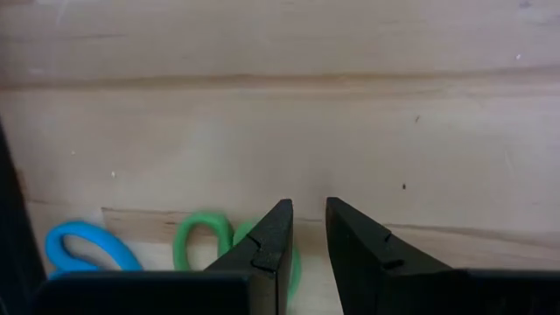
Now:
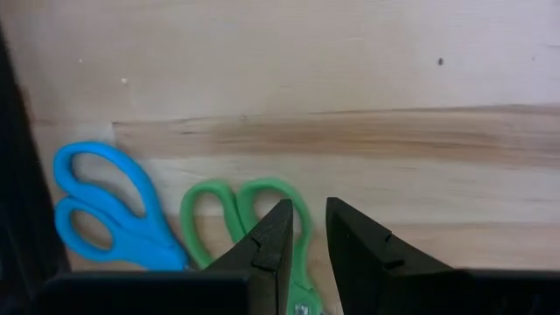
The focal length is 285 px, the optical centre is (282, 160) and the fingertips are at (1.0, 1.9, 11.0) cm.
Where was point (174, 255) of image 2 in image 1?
out of view
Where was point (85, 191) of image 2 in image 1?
[75, 264]
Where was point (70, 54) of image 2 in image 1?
[64, 146]
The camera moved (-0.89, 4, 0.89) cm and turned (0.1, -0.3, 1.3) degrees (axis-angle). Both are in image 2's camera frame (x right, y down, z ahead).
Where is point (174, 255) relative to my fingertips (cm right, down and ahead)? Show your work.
In image 1: out of view, so can't triangulate
Estimated depth ~ 12.6 cm
Right of the camera = (x - centre x) * depth / focal length = (174 - 282) * 12.6 / 285 = -4.8 cm
Down from the camera = (y - centre y) * depth / focal length = (255 - 160) * 12.6 / 285 = 4.2 cm
From the fingertips = (right, down, depth) - fingertips = (-4.8, 4.2, 12.6) - (1.0, 1.9, 11.0) = (-5.8, 2.3, 1.6) cm
Would closing now pinch that exact spot? no
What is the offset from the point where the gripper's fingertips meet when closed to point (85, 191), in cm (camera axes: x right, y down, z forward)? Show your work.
In image 1: (75, 264)
Lens distortion: small
Corrected for the turn = (75, 264) rotated by (-0.1, 0.3, -1.3) degrees = (80, 269)
Shift in y = 269 - 191 = 78 px
Pixels from centre = 269 - 160 = 109 px
Depth = (focal length * move down - pixels from centre * move ahead) / shift = (285 * 4 - 109 * 0.89) / 78 = (1140 - 97.01) / 78 = 1042.99 / 78 = 13.4 cm
Right of the camera ~ -9.5 cm
Down from the camera ~ 1.5 cm
From the fingertips = (right, down, depth) - fingertips = (-9.5, 1.5, 13.4) - (1.0, 1.9, 11.0) = (-10.5, -0.4, 2.4) cm
Would closing now pinch that exact spot? no
